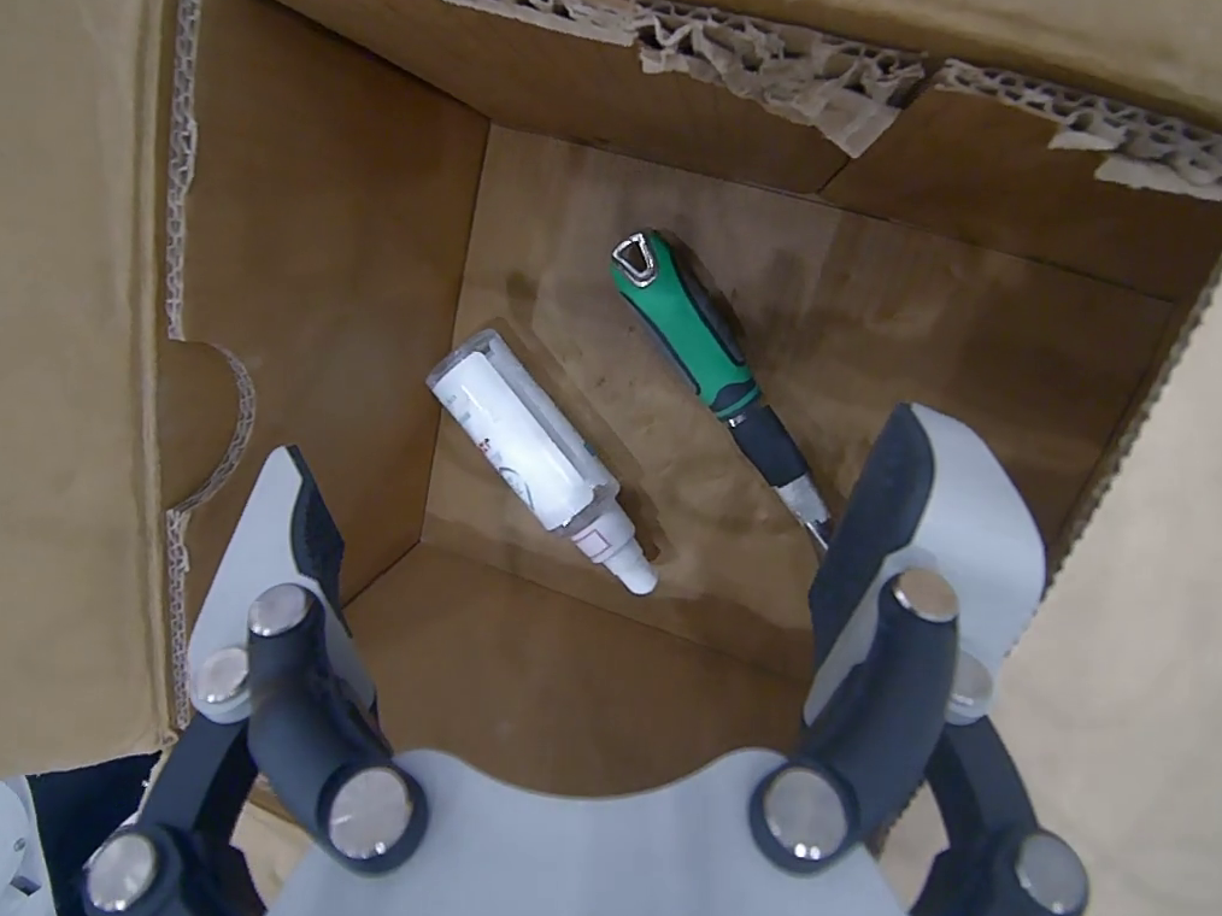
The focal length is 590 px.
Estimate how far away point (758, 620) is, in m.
0.30
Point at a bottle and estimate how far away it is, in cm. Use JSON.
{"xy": [481, 382], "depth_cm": 27.5}
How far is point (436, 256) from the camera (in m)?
0.27
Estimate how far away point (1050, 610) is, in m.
0.26
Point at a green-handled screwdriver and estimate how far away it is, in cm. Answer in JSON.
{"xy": [652, 281], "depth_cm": 24.7}
